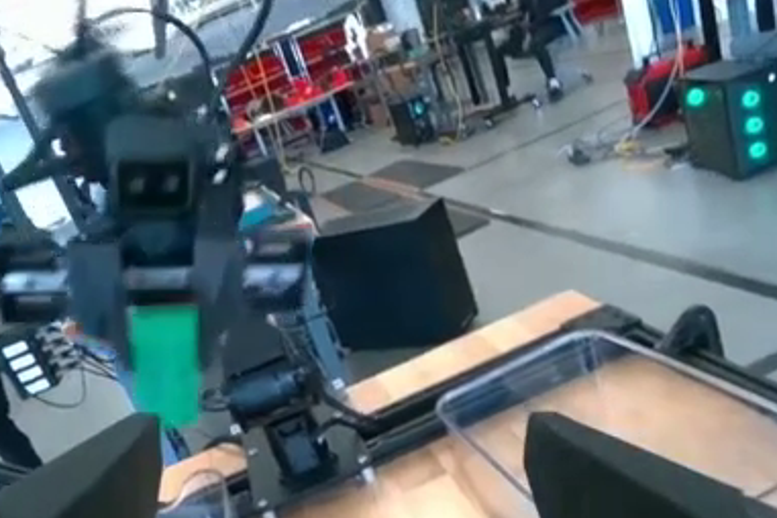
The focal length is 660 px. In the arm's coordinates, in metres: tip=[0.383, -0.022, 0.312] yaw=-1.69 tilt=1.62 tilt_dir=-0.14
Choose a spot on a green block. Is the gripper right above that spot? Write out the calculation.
Green block: at (162, 323)
Going straight down, the gripper lands: below the image
Offset right in the image ~ -0.089 m
Offset up in the image ~ 0.217 m
Image right, in the arm's axes = (cos(yaw), sin(yaw)) = (cos(-1.69), sin(-1.69)) = (-0.119, -0.993)
Image up, in the arm's axes = (-sin(yaw), cos(yaw)) = (0.993, -0.119)
Move = offset right * image right + offset up * image up = -0.089 * (-0.119, -0.993) + 0.217 * (0.993, -0.119) = (0.226, 0.063) m
Target = tip + move = (0.383, -0.022) + (0.226, 0.063) = (0.609, 0.041) m
Distance to move = sqrt(0.226**2 + 0.063**2) = 0.235 m
Lined up (within 0.02 m)? 0.235 >= 0.02, so no
